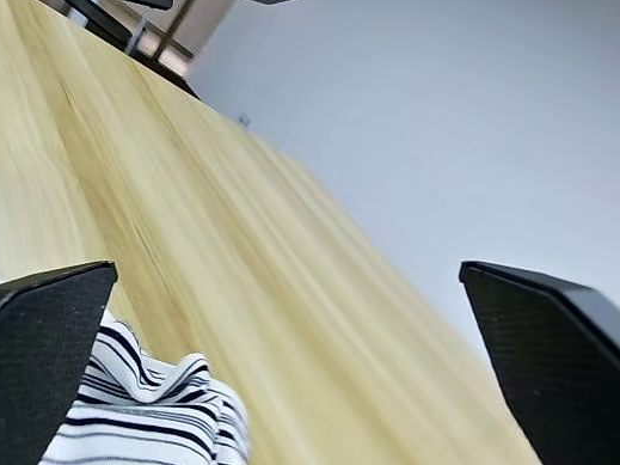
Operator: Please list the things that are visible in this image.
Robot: The image shows a wood-grain surface, a striped cloth, a pale wall, two dark gripper fingers and some dark objects in the background.
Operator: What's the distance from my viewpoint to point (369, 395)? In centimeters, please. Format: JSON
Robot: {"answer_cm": 37.8}
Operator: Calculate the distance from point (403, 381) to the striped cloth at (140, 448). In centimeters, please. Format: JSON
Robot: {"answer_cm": 36.3}
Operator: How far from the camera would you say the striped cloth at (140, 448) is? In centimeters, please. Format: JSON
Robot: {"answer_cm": 17.3}
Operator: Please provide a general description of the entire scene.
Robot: The view is tilted and looks across a light wood-grain surface beside a plain pale wall. A crumpled white cloth with dark stripes lies near the left gripper finger, and the other finger is at the right edge. Some dark objects are partly visible at the upper left.
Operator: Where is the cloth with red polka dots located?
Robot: The cloth has dark stripes, not red polka dots; it is at the lower left.
